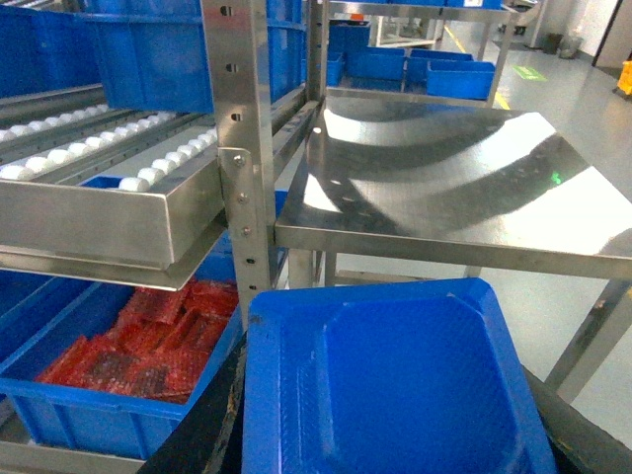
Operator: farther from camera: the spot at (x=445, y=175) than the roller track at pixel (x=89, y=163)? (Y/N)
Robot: Y
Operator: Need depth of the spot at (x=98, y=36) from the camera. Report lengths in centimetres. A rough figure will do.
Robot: 75 centimetres
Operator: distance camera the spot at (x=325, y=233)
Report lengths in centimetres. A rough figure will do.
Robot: 54 centimetres
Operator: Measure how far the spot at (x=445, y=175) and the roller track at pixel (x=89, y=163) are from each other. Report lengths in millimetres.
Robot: 560 millimetres
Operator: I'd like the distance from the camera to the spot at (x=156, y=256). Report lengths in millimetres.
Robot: 364 millimetres
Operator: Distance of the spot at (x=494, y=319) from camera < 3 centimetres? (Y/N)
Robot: N
